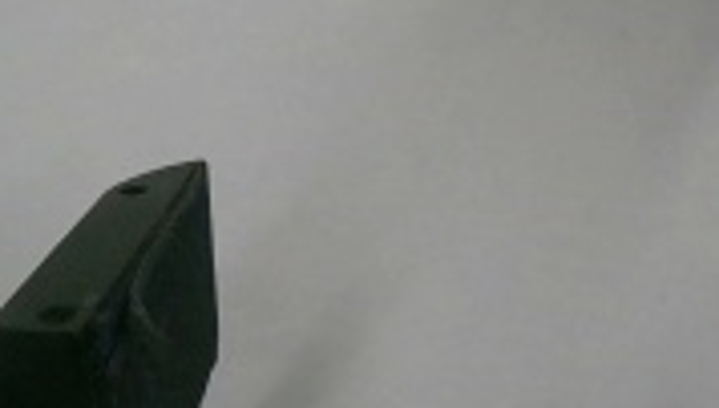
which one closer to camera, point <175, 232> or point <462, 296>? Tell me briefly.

Point <175, 232>.

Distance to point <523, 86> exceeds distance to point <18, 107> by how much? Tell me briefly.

4.0cm farther.

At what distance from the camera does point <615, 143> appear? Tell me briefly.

Roughly 21.6cm.

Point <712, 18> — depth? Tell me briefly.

The depth is 25.3cm.

